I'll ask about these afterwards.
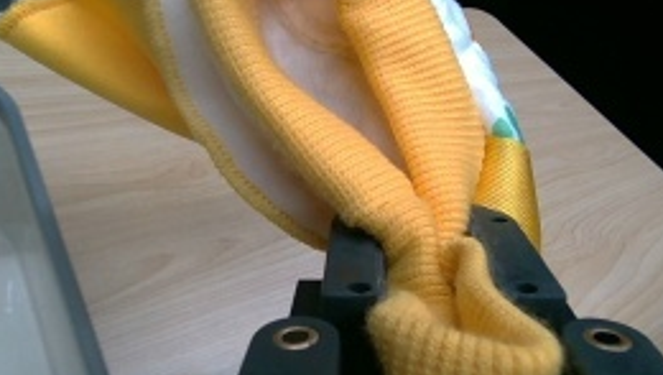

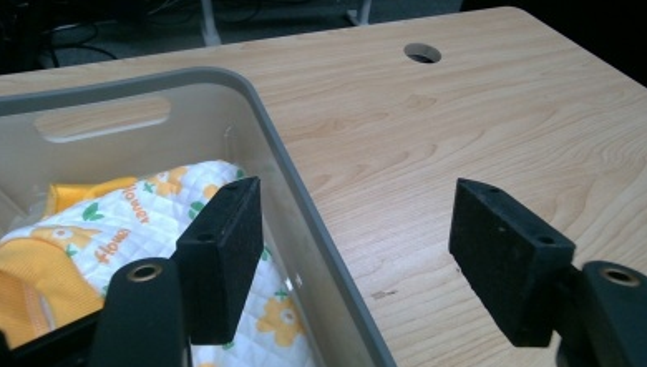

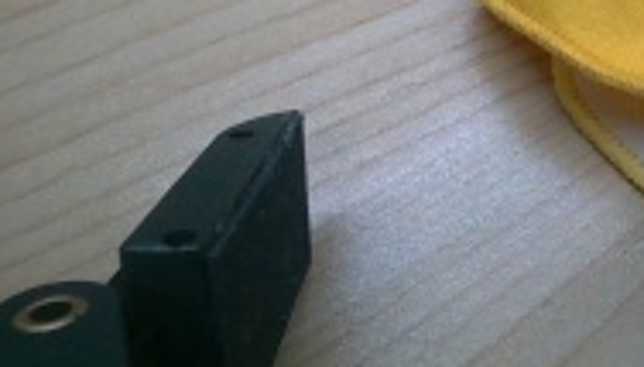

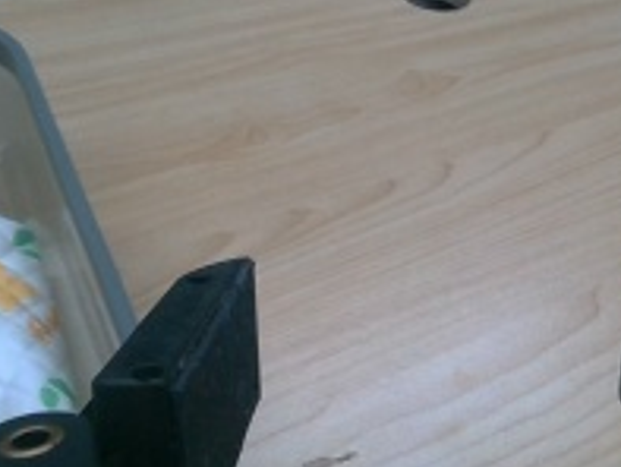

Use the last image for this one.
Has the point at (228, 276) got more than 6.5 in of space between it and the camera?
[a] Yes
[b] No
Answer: b
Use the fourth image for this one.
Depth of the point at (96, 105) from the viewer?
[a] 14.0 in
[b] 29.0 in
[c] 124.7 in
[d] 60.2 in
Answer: a
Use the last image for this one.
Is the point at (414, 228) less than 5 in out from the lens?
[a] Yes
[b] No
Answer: b
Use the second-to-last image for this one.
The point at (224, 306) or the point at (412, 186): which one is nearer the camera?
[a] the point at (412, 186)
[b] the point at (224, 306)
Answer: b
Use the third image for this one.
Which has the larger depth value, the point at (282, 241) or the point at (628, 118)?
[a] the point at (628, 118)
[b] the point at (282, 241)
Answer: a
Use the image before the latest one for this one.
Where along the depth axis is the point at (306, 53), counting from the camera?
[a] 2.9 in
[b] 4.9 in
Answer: b
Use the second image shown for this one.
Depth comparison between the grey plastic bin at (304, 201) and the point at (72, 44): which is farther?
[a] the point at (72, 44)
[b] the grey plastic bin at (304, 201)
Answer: a
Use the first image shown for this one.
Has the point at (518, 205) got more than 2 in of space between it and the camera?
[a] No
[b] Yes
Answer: b
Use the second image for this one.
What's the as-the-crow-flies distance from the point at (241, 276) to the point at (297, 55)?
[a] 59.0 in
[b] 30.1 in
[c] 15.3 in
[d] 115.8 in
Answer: c
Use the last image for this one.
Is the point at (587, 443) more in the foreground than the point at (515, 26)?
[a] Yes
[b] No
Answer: a
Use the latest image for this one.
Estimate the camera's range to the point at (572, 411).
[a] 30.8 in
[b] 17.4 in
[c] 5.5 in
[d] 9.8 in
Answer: d
